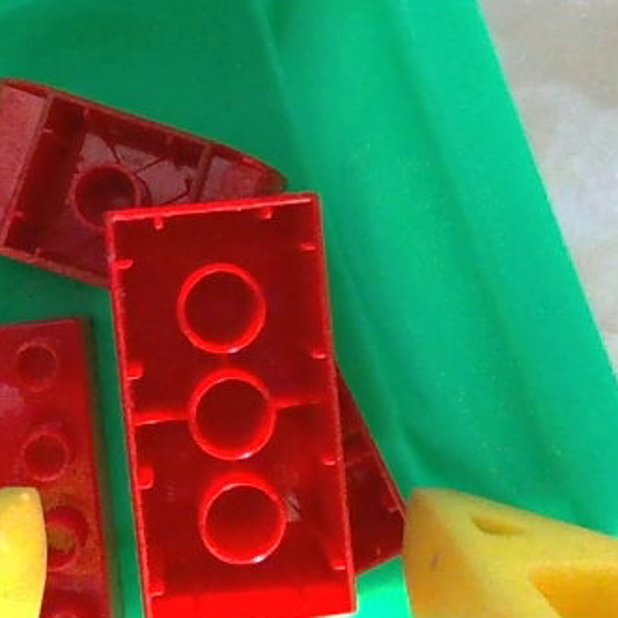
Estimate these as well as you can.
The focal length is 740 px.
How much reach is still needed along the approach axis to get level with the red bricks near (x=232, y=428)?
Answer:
~1.9 centimeters.
